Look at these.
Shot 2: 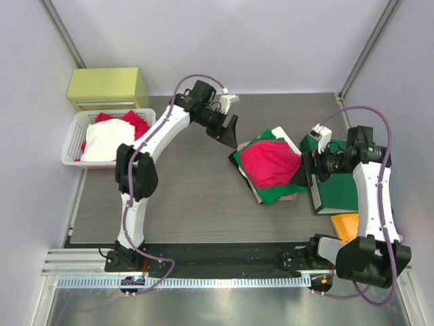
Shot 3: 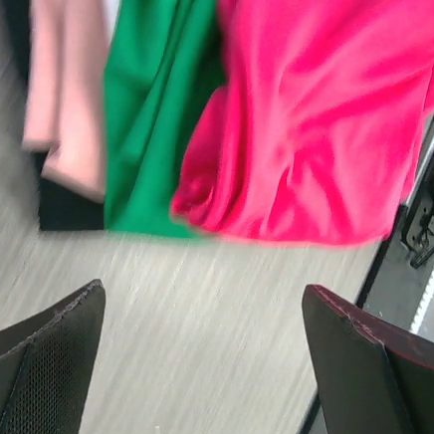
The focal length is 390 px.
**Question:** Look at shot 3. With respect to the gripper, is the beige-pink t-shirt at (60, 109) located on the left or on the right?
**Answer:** left

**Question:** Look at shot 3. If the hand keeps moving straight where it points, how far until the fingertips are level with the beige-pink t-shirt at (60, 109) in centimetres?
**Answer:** 10.1

